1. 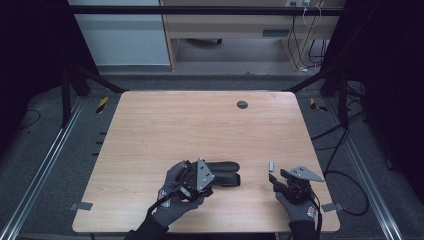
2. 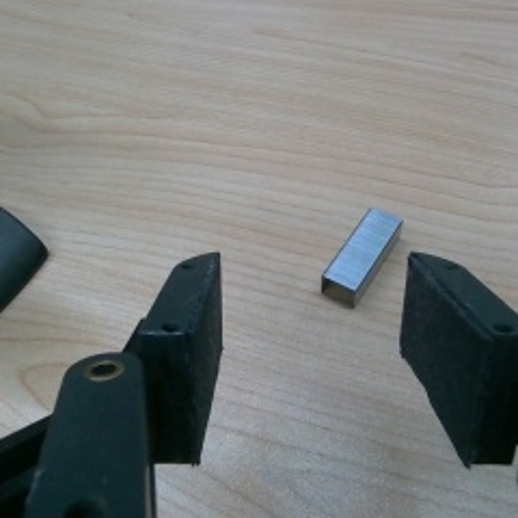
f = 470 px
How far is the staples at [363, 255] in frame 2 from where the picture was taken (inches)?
About 6.1 inches.

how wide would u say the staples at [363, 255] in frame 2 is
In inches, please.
About 0.5 inches.

